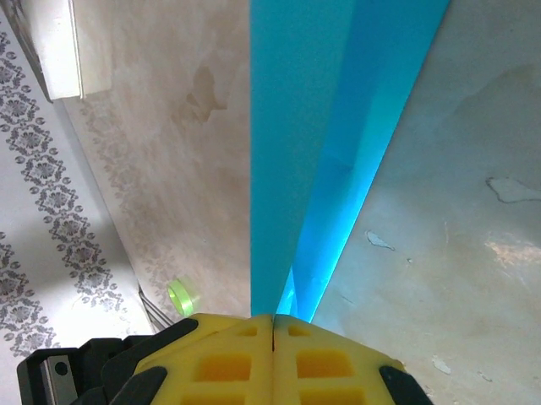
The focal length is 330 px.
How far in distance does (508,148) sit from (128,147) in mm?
358

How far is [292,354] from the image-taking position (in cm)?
6.8

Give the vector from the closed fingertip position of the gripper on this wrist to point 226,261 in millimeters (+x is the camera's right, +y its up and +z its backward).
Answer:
(-36, -9, -170)

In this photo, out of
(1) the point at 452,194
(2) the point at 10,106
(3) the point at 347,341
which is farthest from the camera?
(2) the point at 10,106

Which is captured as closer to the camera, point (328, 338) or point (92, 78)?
point (328, 338)

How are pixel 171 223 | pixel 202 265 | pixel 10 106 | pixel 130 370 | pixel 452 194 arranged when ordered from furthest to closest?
pixel 10 106, pixel 171 223, pixel 202 265, pixel 130 370, pixel 452 194

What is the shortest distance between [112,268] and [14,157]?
0.275 m

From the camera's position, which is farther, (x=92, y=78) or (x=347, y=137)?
(x=92, y=78)

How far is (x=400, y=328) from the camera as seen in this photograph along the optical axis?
0.456 ft

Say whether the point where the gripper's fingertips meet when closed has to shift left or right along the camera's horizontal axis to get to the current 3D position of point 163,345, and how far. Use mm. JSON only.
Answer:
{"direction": "left", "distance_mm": 43}

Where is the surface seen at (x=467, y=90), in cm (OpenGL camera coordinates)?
(5.2, 3.0, -8.7)

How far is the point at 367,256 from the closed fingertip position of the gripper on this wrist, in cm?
6.2

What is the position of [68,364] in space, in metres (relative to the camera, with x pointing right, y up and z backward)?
(-0.090, -0.071, -0.147)

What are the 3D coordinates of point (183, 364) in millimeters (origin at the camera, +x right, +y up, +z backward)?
(-17, -31, -65)

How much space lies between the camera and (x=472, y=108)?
0.087 meters

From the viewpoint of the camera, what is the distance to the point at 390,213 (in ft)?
0.397

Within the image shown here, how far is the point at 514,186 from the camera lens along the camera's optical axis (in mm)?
86

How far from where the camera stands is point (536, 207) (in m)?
0.084

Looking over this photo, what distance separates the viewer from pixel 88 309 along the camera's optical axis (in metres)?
0.669

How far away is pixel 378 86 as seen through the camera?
101 millimetres

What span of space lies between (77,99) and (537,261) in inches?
22.00

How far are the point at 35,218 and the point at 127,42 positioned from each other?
1.677ft

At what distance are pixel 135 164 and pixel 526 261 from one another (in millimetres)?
356

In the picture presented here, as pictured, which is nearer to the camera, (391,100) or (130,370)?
(391,100)

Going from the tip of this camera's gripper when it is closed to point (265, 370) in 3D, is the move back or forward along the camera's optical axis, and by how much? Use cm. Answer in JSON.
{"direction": "back", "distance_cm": 3.0}

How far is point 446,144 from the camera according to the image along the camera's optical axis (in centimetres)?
9.6

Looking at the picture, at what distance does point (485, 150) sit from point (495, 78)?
0.060 ft
